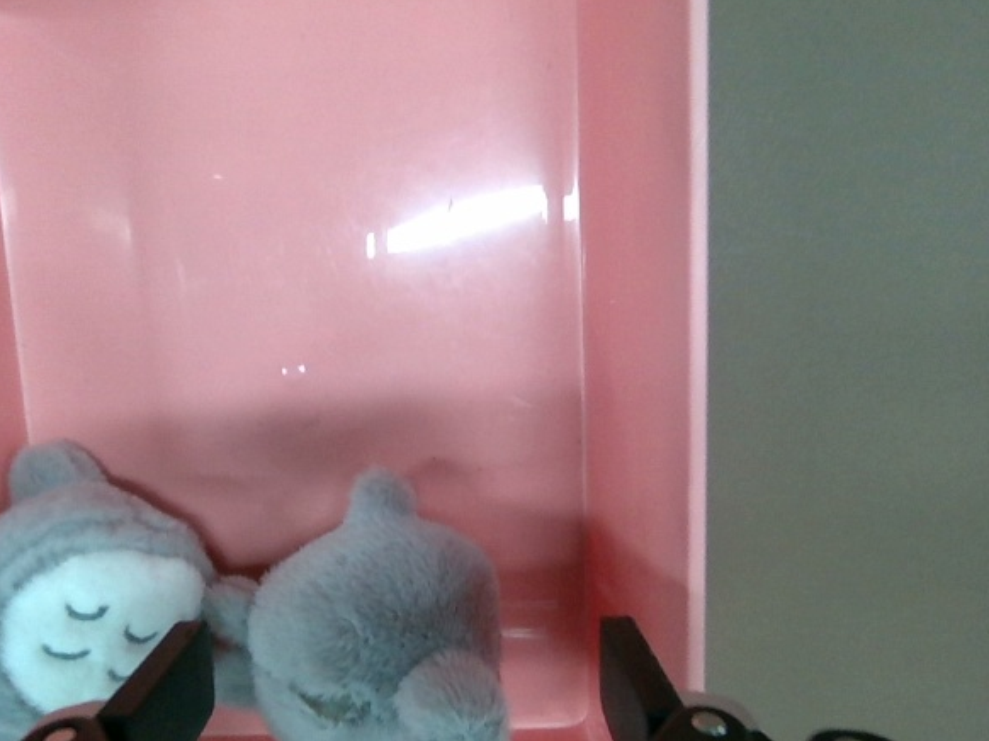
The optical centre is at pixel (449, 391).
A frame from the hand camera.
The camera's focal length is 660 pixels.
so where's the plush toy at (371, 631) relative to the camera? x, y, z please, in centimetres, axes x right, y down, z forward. (-2.3, 7.0, 19.1)
